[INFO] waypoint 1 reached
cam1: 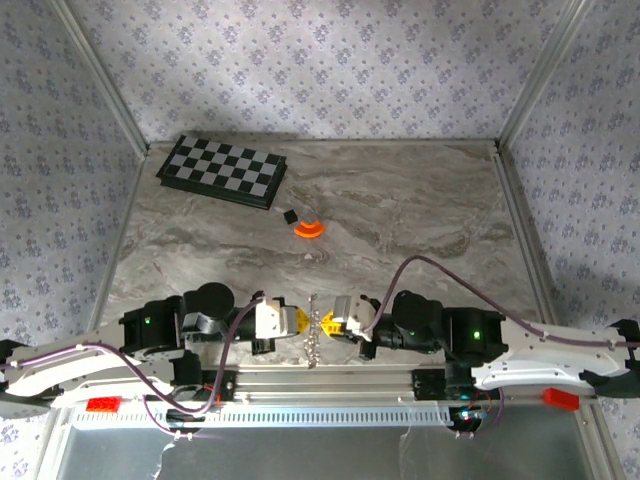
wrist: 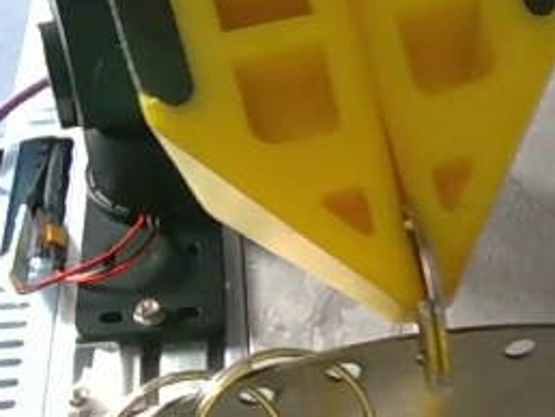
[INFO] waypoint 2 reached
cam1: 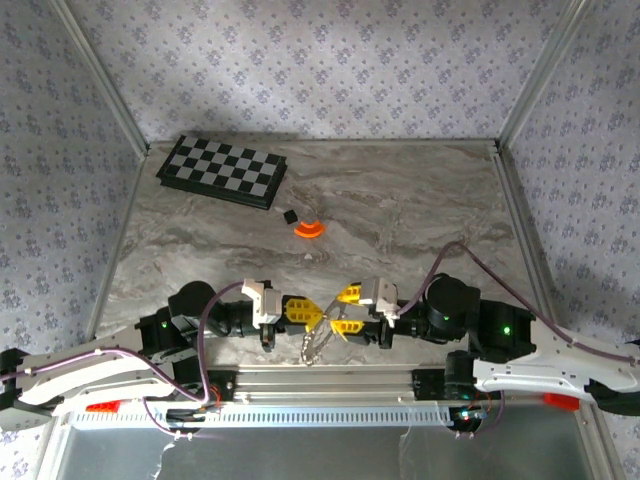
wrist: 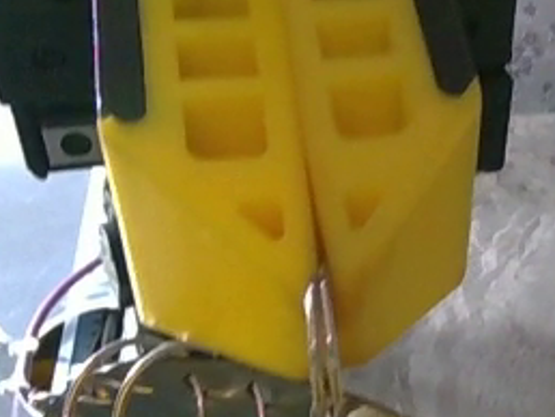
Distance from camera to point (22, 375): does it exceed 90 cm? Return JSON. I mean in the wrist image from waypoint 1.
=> {"answer": false}
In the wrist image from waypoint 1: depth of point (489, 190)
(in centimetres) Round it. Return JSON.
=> {"answer_cm": 10}
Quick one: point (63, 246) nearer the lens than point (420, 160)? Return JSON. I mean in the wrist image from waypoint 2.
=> {"answer": false}
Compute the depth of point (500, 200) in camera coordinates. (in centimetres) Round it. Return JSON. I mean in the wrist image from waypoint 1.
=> {"answer_cm": 48}
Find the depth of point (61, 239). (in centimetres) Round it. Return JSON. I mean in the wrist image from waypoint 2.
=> {"answer_cm": 64}
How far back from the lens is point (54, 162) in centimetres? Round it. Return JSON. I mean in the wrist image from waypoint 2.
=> {"answer_cm": 18}
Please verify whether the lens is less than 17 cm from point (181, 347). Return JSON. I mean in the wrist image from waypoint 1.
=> {"answer": false}
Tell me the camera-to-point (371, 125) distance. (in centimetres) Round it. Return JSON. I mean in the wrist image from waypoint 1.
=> {"answer_cm": 9}
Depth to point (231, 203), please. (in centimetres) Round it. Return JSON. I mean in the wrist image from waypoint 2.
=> {"answer_cm": 10}
